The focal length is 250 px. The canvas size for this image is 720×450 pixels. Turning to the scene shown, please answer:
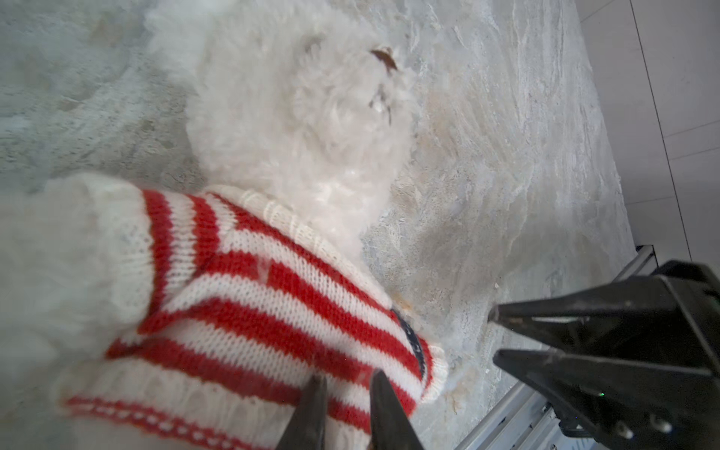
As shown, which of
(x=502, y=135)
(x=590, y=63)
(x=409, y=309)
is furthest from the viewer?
(x=590, y=63)

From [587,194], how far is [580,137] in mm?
84

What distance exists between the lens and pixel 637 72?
43.5 centimetres

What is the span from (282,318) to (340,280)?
0.03 m

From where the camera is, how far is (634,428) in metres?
0.13

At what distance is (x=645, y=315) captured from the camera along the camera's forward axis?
0.13 m

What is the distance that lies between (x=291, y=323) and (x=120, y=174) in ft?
0.44

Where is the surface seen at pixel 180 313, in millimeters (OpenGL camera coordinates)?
(-53, -22, -80)

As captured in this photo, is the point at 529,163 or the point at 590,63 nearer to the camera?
the point at 529,163

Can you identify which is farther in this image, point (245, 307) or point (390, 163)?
point (390, 163)

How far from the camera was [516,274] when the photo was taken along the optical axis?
292mm

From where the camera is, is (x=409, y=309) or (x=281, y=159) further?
(x=409, y=309)

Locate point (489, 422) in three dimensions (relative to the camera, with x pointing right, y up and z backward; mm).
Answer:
(143, -171, -252)

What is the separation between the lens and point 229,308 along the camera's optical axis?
0.08 m

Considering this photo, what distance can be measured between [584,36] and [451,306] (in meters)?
0.52

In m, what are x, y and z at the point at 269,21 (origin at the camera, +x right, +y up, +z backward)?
(-0.034, 0.089, -0.109)

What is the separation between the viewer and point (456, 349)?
24.1cm

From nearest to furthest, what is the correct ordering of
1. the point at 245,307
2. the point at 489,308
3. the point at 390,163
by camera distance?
the point at 245,307
the point at 390,163
the point at 489,308

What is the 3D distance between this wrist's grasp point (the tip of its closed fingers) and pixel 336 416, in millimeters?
11

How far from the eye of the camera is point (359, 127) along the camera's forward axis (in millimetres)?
92

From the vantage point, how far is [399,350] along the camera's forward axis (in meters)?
0.12

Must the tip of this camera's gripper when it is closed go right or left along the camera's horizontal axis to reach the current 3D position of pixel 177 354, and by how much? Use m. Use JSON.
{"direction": "left", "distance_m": 0.051}

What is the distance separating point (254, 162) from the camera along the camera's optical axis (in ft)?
0.33

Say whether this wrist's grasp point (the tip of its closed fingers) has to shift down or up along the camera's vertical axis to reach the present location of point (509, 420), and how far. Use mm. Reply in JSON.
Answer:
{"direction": "down", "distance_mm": 127}

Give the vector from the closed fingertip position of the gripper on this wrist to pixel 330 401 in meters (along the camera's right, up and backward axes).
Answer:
(-0.005, -0.006, 0.000)

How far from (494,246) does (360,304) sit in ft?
0.76

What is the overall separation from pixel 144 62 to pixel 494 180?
325mm
